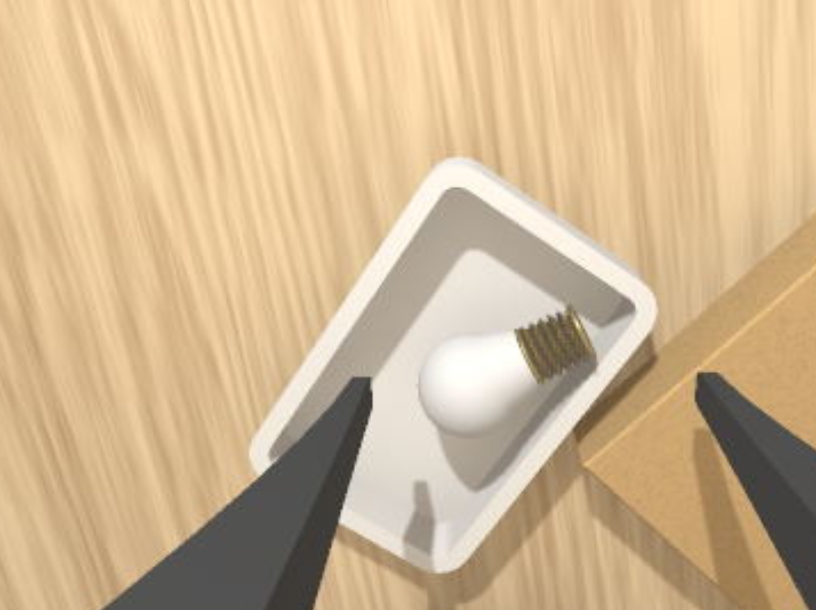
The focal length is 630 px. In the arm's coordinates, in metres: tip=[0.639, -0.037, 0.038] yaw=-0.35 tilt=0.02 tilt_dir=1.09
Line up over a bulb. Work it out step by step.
Bulb: pixel (497, 373)
Where the gripper would land: (529, 364)
Offset right in the image ~ -0.008 m
Offset up in the image ~ -0.001 m
Image right, in the arm's axes = (cos(yaw), sin(yaw)) = (cos(-0.35), sin(-0.35)) = (0.939, -0.343)
Image up, in the arm's axes = (-sin(yaw), cos(yaw)) = (0.343, 0.939)
Move = offset right * image right + offset up * image up = -0.008 * (0.939, -0.343) + (-0.001) * (0.343, 0.939) = (-0.008, 0.002) m
Goal = tip + move = (0.639, -0.037) + (-0.008, 0.002) = (0.631, -0.035) m
Length of the move = sqrt((-0.008)**2 + 0.002**2) = 0.008 m
Lined up to begin with (within 0.02 m)? 0.008 < 0.02, so yes
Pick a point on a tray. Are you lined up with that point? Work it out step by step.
Tray: pixel (433, 300)
Where the gripper would land: (529, 364)
Offset right in the image ~ -0.026 m
Offset up in the image ~ 0.011 m
Image right, in the arm's axes = (cos(yaw), sin(yaw)) = (cos(-0.35), sin(-0.35)) = (0.939, -0.343)
Image up, in the arm's axes = (-sin(yaw), cos(yaw)) = (0.343, 0.939)
Move = offset right * image right + offset up * image up = -0.026 * (0.939, -0.343) + 0.011 * (0.343, 0.939) = (-0.021, 0.019) m
Goal = tip + move = (0.639, -0.037) + (-0.021, 0.019) = (0.618, -0.018) m
Length of the move = sqrt((-0.021)**2 + 0.019**2) = 0.028 m
Lined up (within 0.02 m)? 0.028 >= 0.02, so no
